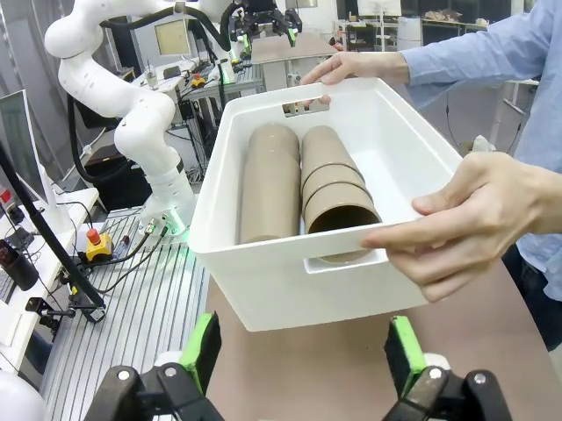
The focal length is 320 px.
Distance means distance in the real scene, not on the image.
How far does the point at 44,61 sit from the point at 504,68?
4360 millimetres

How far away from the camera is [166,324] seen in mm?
702

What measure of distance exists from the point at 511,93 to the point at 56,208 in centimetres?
485.6

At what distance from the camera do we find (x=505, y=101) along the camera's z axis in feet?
10.04

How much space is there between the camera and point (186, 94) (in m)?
2.09

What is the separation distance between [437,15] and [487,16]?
1.24 meters

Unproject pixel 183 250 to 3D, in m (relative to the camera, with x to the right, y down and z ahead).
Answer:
(-0.276, 0.079, 0.885)

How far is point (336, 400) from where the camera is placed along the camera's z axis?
40.0 cm

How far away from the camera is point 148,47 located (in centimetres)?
464.7

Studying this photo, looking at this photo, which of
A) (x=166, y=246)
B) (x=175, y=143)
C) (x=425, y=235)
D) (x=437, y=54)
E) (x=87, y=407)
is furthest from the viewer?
(x=175, y=143)

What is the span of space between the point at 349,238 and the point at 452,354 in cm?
35.2

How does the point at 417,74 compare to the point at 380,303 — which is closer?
the point at 380,303

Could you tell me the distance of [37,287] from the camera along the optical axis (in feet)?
2.27

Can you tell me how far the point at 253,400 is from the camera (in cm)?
41.8

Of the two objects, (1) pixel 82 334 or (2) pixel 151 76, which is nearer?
(1) pixel 82 334

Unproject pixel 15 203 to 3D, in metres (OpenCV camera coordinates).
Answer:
(-1.052, -0.078, 0.935)

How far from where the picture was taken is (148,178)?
826 mm

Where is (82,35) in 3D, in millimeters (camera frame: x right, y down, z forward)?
(-433, -414, 504)

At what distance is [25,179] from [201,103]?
1.63m

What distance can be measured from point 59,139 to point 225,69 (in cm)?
271.6

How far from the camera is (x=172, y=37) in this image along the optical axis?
2566 mm

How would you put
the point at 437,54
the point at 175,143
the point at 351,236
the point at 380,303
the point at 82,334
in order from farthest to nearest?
the point at 175,143 → the point at 82,334 → the point at 437,54 → the point at 380,303 → the point at 351,236

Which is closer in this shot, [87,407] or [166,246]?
[87,407]
